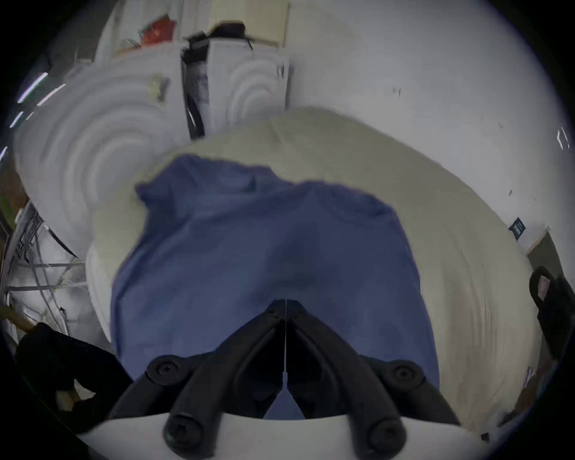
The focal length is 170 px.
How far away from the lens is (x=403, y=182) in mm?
357

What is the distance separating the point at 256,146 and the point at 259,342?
397 millimetres

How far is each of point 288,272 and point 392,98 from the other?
3.348 feet

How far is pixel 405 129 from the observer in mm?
676

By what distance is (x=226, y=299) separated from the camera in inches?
6.80

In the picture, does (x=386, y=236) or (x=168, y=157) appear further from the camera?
(x=168, y=157)

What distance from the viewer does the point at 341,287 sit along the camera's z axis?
0.187m

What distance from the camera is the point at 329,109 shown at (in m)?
0.841

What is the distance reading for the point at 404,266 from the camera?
207mm

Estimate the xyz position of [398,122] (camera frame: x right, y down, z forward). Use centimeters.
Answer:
(60.4, -59.2, 67.5)

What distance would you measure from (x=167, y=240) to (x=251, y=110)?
2.305ft

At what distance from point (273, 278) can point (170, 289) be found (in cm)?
12.8

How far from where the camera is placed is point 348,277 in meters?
0.194

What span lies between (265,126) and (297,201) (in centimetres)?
36.8

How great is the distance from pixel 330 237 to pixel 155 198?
0.958 feet

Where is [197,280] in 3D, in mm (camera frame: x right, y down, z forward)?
(-107, 59, 178)

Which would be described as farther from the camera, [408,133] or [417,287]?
[408,133]

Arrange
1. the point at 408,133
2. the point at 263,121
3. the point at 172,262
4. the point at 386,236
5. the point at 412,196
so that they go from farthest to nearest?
1. the point at 408,133
2. the point at 263,121
3. the point at 412,196
4. the point at 386,236
5. the point at 172,262

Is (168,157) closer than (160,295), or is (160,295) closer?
(160,295)

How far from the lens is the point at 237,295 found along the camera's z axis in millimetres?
176

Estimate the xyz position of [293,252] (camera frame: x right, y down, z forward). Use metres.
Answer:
(0.006, 0.026, 0.208)

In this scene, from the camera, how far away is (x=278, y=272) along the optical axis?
0.631 ft

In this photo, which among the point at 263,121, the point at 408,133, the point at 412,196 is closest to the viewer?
the point at 412,196
